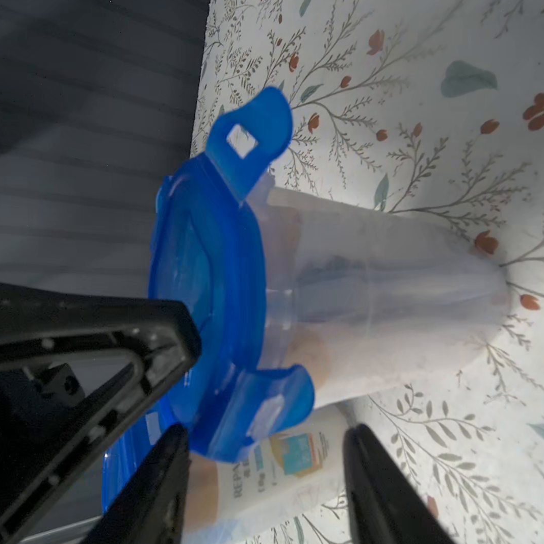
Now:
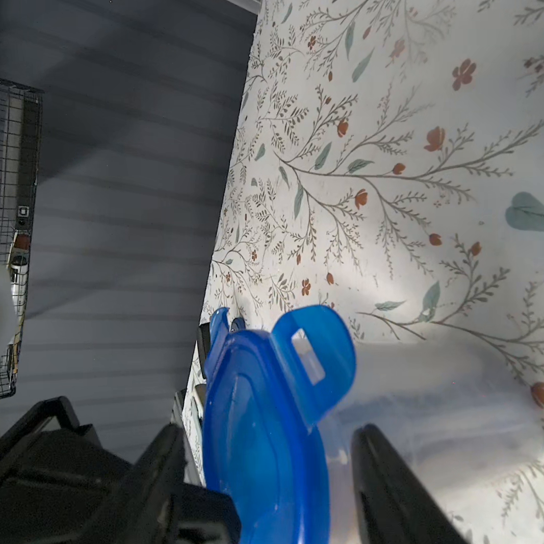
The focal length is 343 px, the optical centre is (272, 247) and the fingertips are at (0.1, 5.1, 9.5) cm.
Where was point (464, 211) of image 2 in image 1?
[405, 99]
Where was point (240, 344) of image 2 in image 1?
[184, 180]
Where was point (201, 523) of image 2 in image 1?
[143, 324]
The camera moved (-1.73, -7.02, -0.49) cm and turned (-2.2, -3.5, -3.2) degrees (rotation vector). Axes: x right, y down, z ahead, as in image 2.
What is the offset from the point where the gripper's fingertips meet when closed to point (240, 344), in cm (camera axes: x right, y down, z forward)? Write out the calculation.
Same point in image 1: (184, 180)
Lens distortion: small
With the camera's turn undone = (184, 180) rotated by (2.2, 3.5, 3.2) degrees = (210, 163)
Shift in y = 163 - 344 = -181 px
Pixels from centre = 163 - 247 = -84 px
Depth = (focal length * move down - pixels from centre * move ahead) / shift = (343 * (-7.02) - (-84) * (-0.49)) / (-181) = (-2407.86 - 41.16) / (-181) = -2449.02 / (-181) = 13.5 cm
Right of the camera ≈ -1.3 cm
Down from the camera ≈ 3.5 cm
From the fingertips = (right, down, depth) - fingertips = (-1.3, 3.5, 13.5) - (0.1, 5.1, 9.5) = (-1.4, -1.6, 4.0) cm
Would the fingertips close on that exact spot? no
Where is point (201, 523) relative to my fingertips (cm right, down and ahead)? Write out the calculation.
Same point in image 1: (143, 324)
Lens distortion: small
With the camera's turn undone = (143, 324) rotated by (2.2, 3.5, 3.2) degrees = (164, 302)
Shift in y = 302 - 523 = -221 px
Pixels from centre = 302 - 247 = 55 px
Depth = (focal length * move down - pixels from centre * move ahead) / shift = (343 * (-7.02) - 55 * (-0.49)) / (-221) = (-2407.86 - (-26.95)) / (-221) = -2380.91 / (-221) = 10.8 cm
Right of the camera ≈ -2.2 cm
Down from the camera ≈ 8.1 cm
From the fingertips = (right, down, depth) - fingertips = (-2.2, 8.1, 10.8) - (0.1, 5.1, 9.5) = (-2.3, 3.0, 1.3) cm
Would the fingertips close on that exact spot? no
